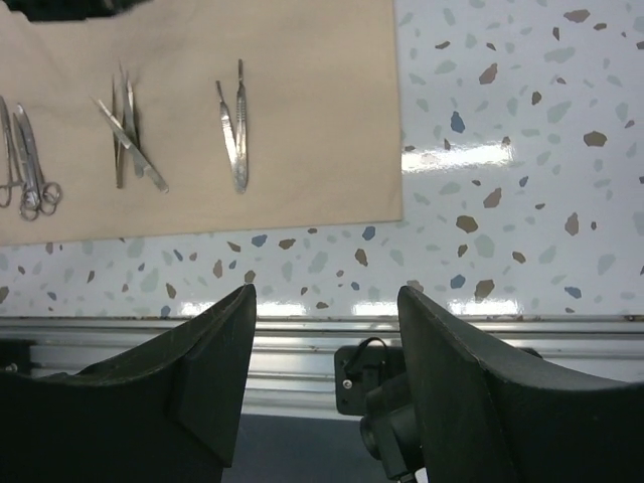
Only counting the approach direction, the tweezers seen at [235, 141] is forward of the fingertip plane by 28.6 centimeters.
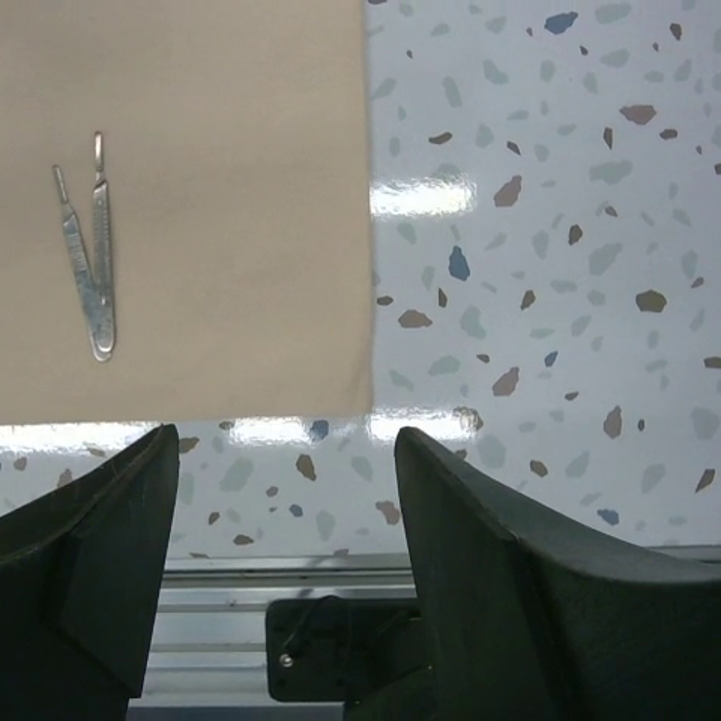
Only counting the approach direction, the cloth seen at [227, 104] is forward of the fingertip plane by 27.5 centimeters.
